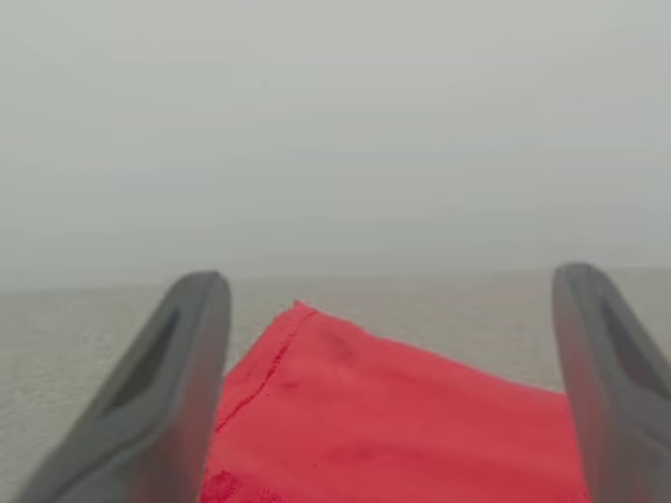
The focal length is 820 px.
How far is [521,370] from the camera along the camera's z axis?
0.369 meters

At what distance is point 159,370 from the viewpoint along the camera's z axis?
88 mm

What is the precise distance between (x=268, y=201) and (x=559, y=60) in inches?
9.50

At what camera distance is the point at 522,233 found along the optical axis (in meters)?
0.660

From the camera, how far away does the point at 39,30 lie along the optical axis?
1.779 ft

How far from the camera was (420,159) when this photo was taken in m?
0.618

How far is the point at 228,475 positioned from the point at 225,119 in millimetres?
364

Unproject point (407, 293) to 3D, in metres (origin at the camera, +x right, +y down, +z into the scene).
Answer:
(0.038, 0.022, 0.437)

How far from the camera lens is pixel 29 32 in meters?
0.543

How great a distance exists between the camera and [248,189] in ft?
2.006

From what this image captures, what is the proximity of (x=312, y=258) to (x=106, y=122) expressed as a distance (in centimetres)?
18.0

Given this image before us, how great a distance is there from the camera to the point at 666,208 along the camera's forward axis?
2.186 ft

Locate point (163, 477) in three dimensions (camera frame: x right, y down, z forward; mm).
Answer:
(-17, 22, 82)

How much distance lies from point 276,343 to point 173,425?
0.281 m

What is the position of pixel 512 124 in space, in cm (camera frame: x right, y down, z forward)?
(13.4, -9.8, 61.2)

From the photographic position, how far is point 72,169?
1.932ft
